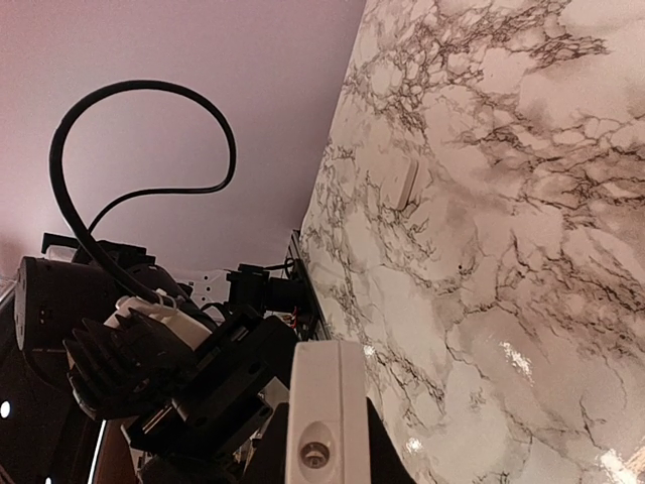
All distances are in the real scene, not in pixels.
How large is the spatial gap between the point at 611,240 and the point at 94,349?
223 millimetres

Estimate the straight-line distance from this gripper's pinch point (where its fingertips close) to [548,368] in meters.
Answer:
0.14

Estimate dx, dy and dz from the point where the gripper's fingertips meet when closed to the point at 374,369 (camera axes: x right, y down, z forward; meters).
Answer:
(0.061, 0.086, 0.253)

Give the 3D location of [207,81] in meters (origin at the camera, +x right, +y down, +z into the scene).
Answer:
(-0.219, -0.322, 0.635)

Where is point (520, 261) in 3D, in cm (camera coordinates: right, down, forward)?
(12.9, 1.4, 19.2)

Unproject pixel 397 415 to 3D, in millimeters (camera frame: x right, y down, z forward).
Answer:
(76, 162, 286)

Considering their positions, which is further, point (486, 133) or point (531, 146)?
point (486, 133)

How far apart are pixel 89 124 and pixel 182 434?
2.350 feet

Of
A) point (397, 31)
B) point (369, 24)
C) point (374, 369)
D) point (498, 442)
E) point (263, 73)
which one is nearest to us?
point (498, 442)

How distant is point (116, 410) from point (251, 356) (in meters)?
0.07

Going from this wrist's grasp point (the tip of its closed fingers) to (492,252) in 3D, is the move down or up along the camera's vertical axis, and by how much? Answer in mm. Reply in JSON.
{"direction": "up", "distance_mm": 42}

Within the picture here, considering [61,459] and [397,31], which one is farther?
[61,459]

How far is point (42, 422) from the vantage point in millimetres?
2844

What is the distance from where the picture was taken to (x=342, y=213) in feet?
1.72

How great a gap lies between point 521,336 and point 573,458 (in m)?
0.08

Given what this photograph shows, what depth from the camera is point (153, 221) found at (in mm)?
738

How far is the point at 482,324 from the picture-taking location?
215 millimetres

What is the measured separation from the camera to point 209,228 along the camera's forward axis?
772 mm

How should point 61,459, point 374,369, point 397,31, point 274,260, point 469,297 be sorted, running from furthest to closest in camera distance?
point 61,459
point 274,260
point 397,31
point 374,369
point 469,297

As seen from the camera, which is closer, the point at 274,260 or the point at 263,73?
the point at 263,73

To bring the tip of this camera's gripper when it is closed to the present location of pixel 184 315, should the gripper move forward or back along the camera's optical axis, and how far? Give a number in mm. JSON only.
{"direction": "forward", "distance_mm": 79}

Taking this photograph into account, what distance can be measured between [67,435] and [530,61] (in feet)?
17.21

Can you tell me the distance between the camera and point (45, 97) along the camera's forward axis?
562mm

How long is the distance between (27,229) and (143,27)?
565mm

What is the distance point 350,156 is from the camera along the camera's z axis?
52.8 cm

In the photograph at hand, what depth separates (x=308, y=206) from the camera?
0.72m

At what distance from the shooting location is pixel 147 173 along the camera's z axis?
0.69m
